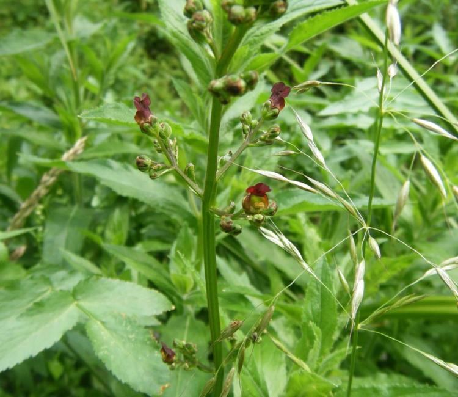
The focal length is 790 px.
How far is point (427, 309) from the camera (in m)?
0.334
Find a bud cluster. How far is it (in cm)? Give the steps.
Pixel: (233, 85)
Edge pixels: (210, 91), (258, 76)
Size in the image = √((258 - 210)² + (91 - 76)²) = 50 px
Physical size ≈ 1.3 cm
Distance = focal length · physical size / size in the image = 790 · 1.3 / 50 = 20.5 cm
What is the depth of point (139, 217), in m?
0.438
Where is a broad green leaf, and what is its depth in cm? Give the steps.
Pixel: (135, 185)
Edge pixels: (67, 162), (190, 214)
Size in the image = √((190 - 67)² + (214 - 162)²) = 134 px
Physical size ≈ 6.0 cm
Distance = focal length · physical size / size in the image = 790 · 6.0 / 134 = 35.4 cm
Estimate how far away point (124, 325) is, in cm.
28.7
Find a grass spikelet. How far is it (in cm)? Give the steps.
Pixel: (433, 175)
Edge pixels: (421, 154), (446, 198)
Size in the image = √((446 - 421)² + (198 - 154)²) = 51 px
Physical size ≈ 1.6 cm
Distance = focal length · physical size / size in the image = 790 · 1.6 / 51 = 24.8 cm
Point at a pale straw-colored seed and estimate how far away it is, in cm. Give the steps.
Pixel: (284, 179)
Edge pixels: (247, 168), (317, 191)
Size in the image = √((317 - 247)² + (191 - 168)²) = 74 px
Physical size ≈ 2.3 cm
Distance = focal length · physical size / size in the image = 790 · 2.3 / 74 = 24.6 cm
